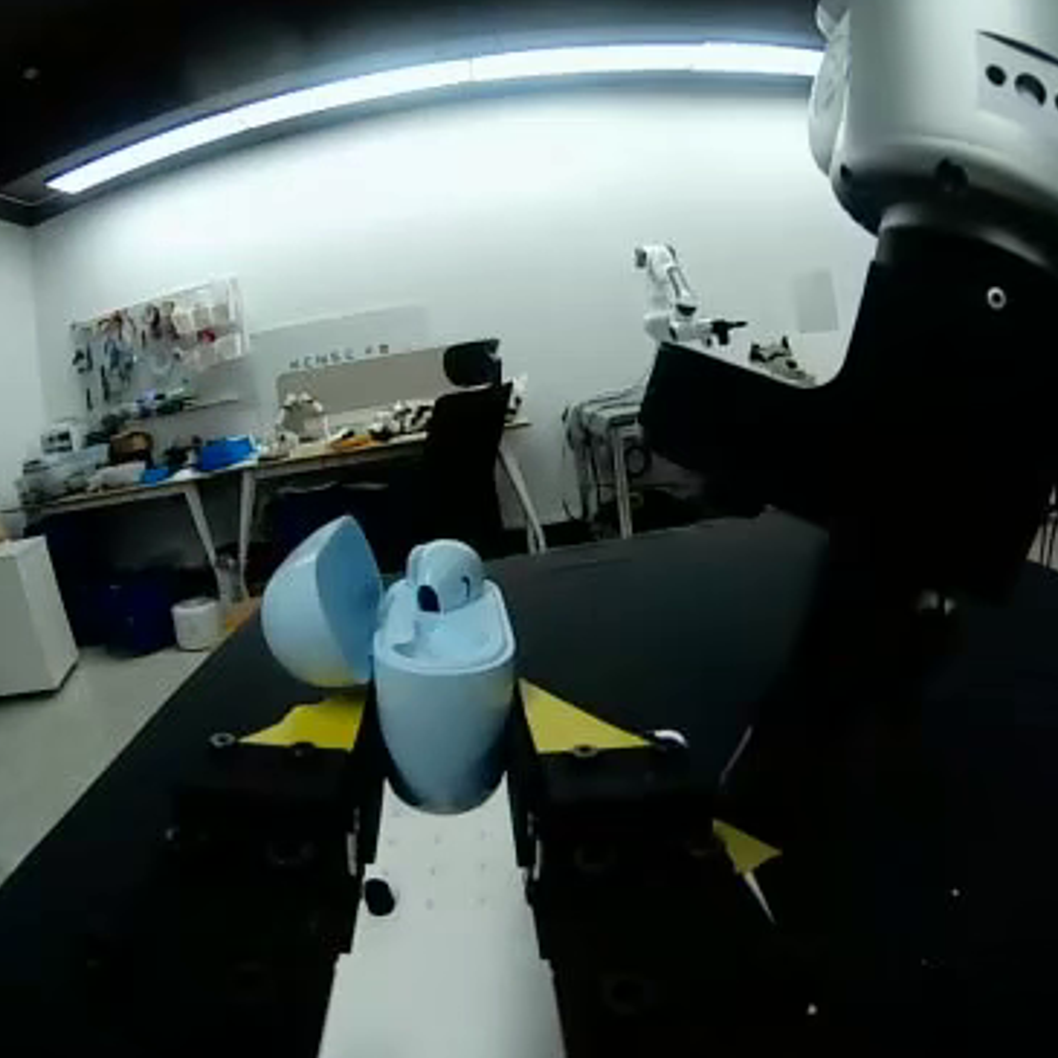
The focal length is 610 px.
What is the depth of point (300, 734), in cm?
8.9
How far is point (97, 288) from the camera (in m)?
3.12
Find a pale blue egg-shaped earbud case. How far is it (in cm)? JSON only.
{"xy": [442, 679], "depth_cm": 9.2}
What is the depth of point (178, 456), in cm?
299.8
